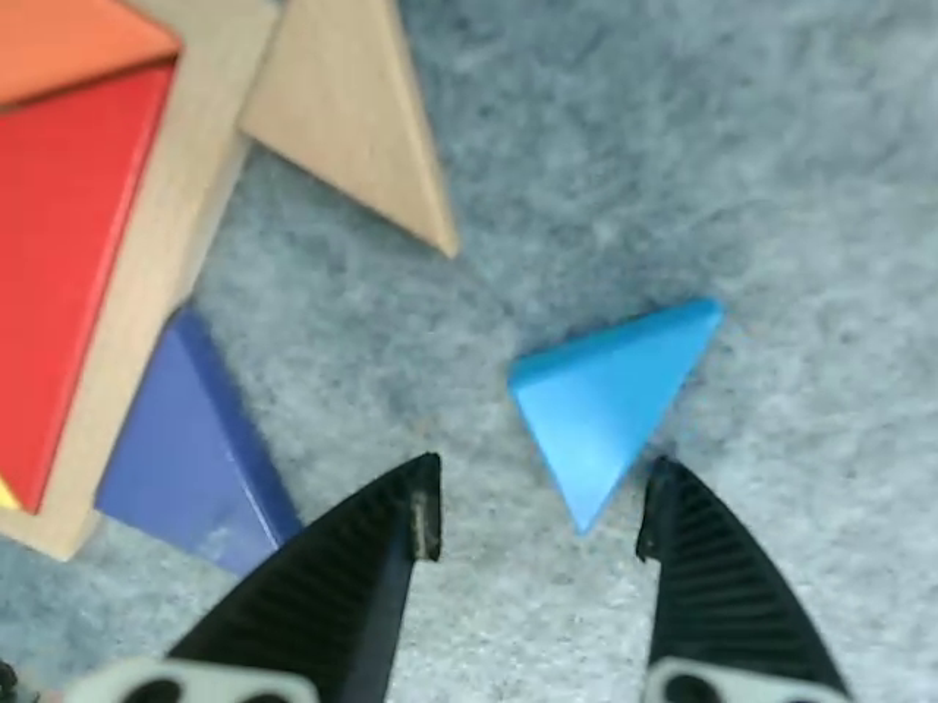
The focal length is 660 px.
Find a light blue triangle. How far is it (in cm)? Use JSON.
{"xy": [610, 403], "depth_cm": 10.5}
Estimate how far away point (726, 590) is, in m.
0.089
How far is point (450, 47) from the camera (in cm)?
9.1
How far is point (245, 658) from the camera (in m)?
0.078
